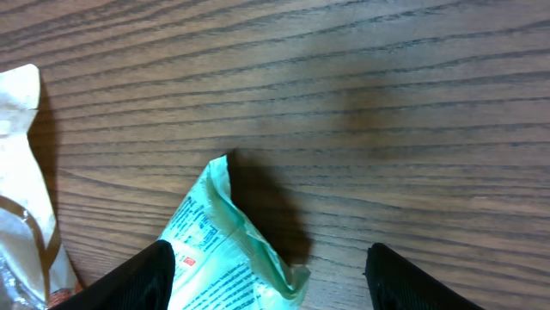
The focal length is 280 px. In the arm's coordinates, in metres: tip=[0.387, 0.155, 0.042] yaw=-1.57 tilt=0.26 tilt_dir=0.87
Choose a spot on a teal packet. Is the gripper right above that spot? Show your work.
Teal packet: pixel (234, 275)
Where the gripper would land: (292, 198)
Offset right in the image: about -0.021 m
Offset up in the image: about -0.025 m
Image right, in the arm's axes = (cos(yaw), sin(yaw)) = (cos(-1.57), sin(-1.57)) = (0.001, -1.000)
Image up, in the arm's axes = (-sin(yaw), cos(yaw)) = (1.000, 0.001)
Move = offset right * image right + offset up * image up = -0.021 * (0.001, -1.000) + (-0.025) * (1.000, 0.001) = (-0.025, 0.021) m
Goal = tip + move = (0.387, 0.155) + (-0.025, 0.021) = (0.362, 0.176) m
Distance to move = sqrt((-0.025)^2 + 0.021^2) = 0.033 m
Lined up (within 0.02 m)? 0.033 >= 0.02, so no
